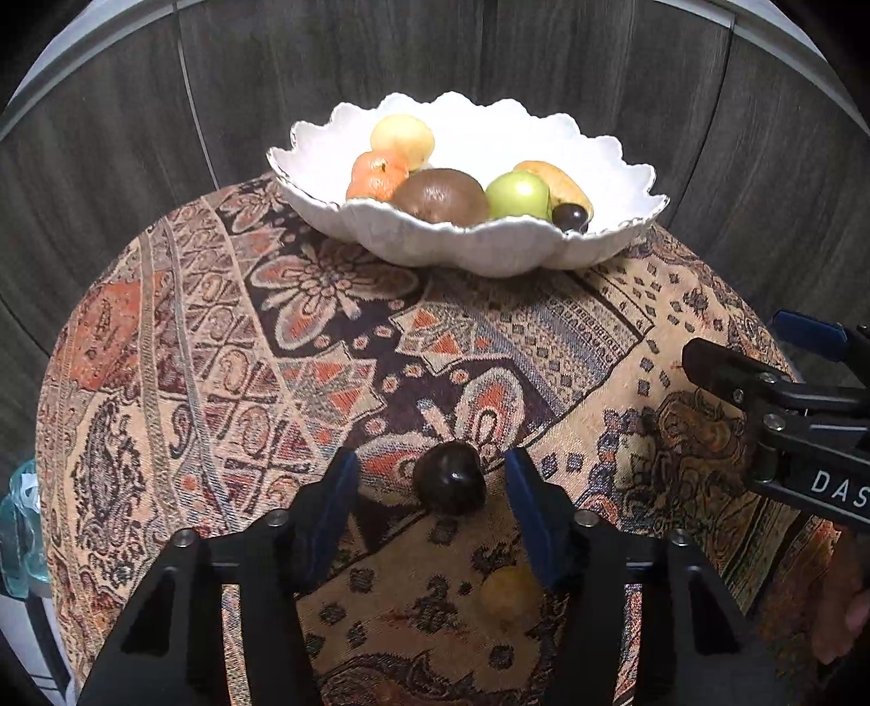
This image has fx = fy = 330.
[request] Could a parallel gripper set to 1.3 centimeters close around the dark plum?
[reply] No.
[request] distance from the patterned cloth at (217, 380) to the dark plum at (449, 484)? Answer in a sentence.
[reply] They're about 13.5 centimeters apart.
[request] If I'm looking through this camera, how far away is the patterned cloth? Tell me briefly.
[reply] 15.6 centimeters.
